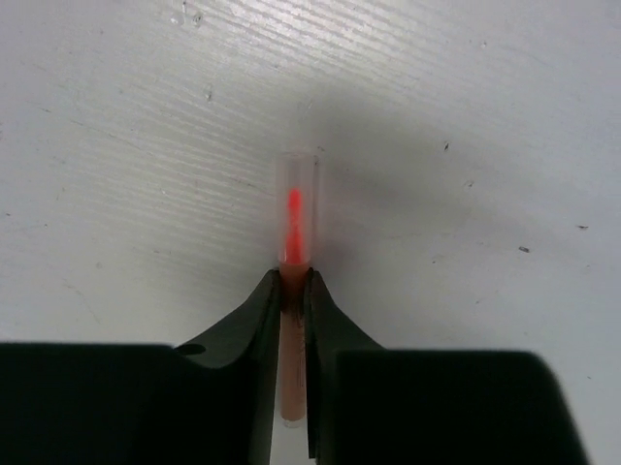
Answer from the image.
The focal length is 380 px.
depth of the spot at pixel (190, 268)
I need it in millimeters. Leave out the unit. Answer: 148
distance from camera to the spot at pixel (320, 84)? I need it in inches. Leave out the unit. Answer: 4.8
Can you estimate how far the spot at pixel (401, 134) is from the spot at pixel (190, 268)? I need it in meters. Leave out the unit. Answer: 0.093
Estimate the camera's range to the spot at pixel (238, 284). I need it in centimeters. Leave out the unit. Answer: 15.0
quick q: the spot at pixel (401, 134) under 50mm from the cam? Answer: no
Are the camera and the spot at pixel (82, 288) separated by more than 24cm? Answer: no
